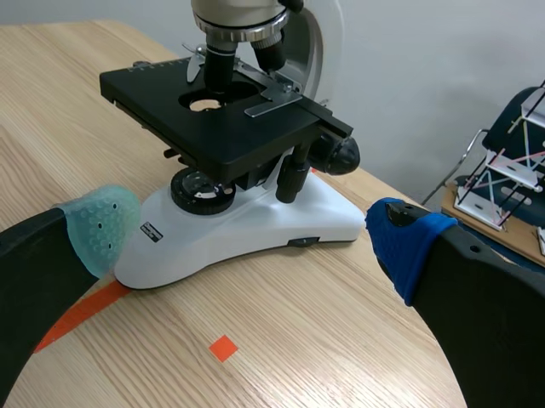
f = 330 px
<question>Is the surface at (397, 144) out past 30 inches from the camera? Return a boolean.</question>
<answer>True</answer>
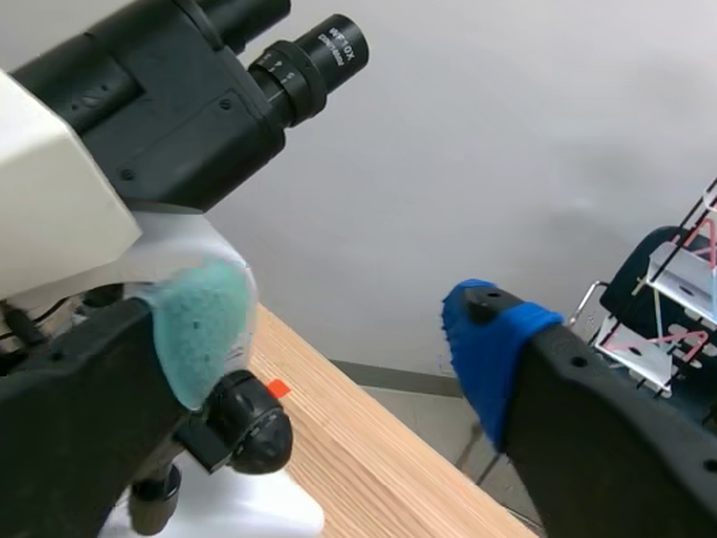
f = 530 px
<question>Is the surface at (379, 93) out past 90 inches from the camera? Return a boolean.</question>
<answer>False</answer>
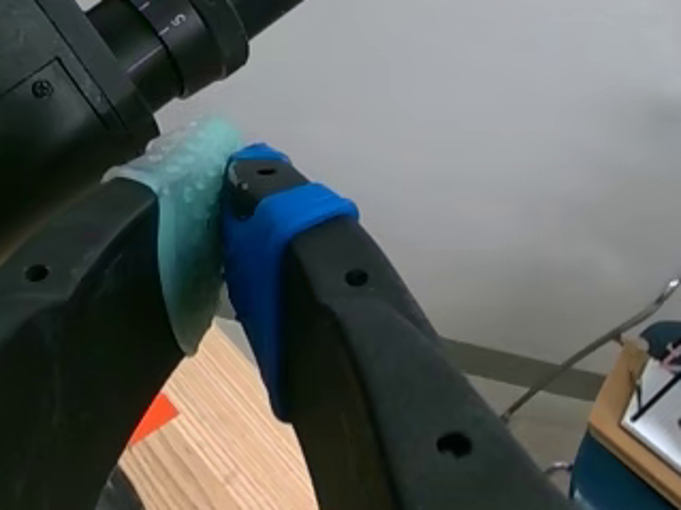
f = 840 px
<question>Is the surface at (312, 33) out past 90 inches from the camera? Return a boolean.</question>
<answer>False</answer>
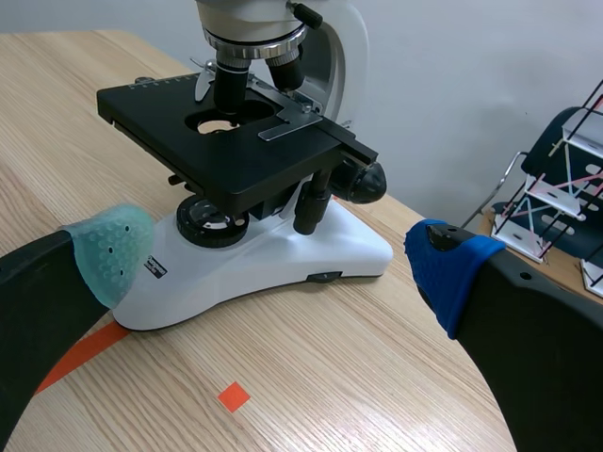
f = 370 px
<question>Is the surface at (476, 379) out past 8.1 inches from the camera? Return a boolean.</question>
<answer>True</answer>
